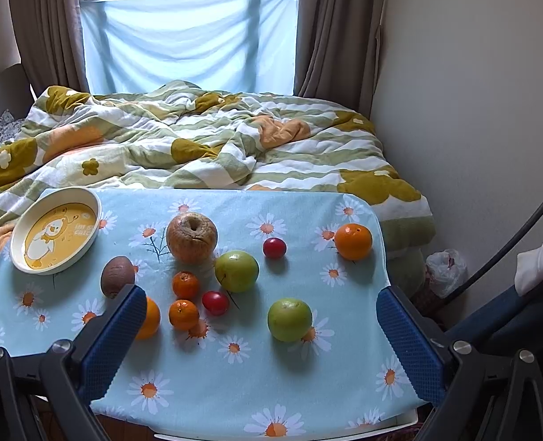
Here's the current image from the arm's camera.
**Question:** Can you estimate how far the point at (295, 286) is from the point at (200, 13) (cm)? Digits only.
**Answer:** 151.7

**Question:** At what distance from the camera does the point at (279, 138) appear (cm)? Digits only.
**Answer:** 95.4

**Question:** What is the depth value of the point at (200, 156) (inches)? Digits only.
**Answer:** 32.3

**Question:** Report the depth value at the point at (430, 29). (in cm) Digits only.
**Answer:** 70.3

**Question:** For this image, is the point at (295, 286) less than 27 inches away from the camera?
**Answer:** yes

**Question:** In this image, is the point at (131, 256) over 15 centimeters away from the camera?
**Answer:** yes

